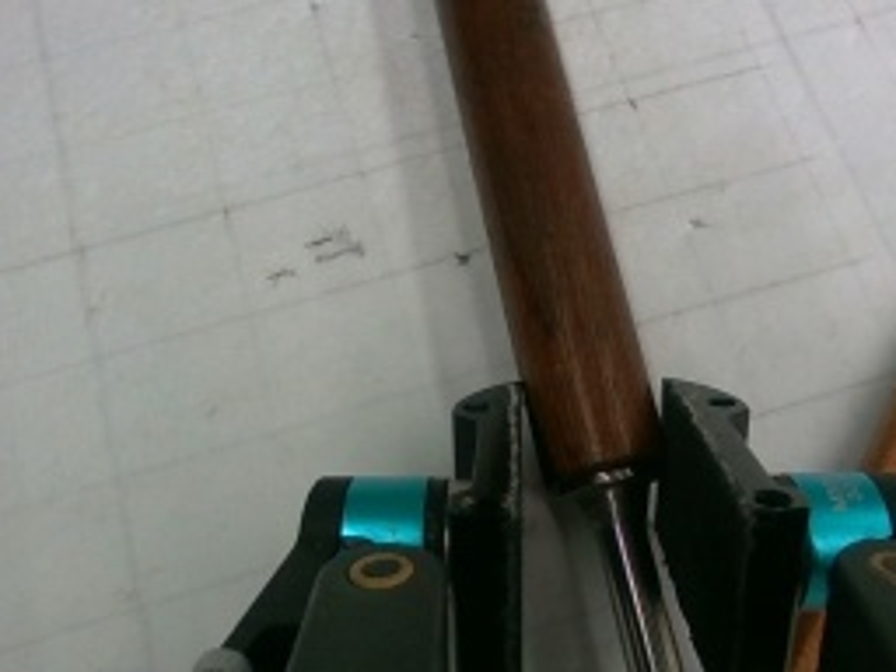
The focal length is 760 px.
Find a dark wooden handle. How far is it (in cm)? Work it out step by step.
Pixel: (572, 334)
Endpoints: (491, 247), (603, 218)
Size in the image = √((603 - 491)² + (247 - 218)²) = 116 px
Actual size ≈ 1.5 cm
Depth = focal length × actual size / size in the image = 760 × 1.5 / 116 = 9.8 cm
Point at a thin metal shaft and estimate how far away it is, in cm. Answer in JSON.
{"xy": [614, 498], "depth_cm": 8.8}
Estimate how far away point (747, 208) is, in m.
0.125
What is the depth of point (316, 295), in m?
0.120
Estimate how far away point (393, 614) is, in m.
0.060
